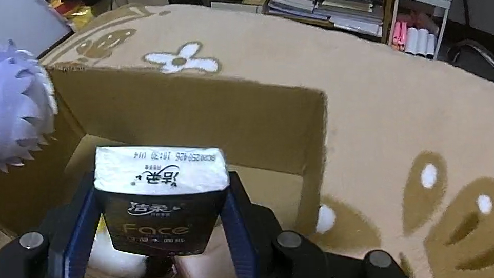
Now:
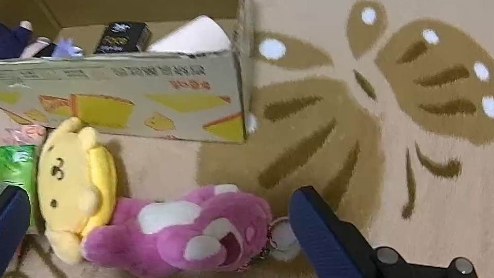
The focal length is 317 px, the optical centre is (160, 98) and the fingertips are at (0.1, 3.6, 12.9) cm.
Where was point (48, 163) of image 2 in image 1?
out of view
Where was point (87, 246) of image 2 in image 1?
out of view
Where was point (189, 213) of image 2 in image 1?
out of view
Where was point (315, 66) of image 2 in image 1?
[360, 246]
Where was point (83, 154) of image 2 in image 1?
out of view
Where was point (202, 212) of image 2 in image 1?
out of view
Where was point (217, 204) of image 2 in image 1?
out of view
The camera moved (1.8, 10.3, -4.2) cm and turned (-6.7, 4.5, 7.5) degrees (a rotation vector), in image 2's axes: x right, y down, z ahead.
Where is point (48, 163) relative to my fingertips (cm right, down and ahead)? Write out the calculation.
In image 1: out of view, so can't triangulate
Depth ≈ 22.3 cm
Right of the camera ≈ -8.3 cm
Down from the camera ≈ 4.9 cm
From the fingertips = (right, down, depth) − fingertips = (-8.3, 4.9, 22.3) − (0.1, 3.6, 12.9) = (-8.4, 1.3, 9.4) cm
Is that point where the fingertips would close? no
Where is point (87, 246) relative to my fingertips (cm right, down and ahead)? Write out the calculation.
In image 1: out of view, so can't triangulate
Depth ≈ 18.1 cm
Right of the camera ≈ -4.6 cm
Down from the camera ≈ 9.4 cm
From the fingertips = (right, down, depth) − fingertips = (-4.6, 9.4, 18.1) − (0.1, 3.6, 12.9) = (-4.7, 5.8, 5.2) cm
Is that point where the fingertips would close? no
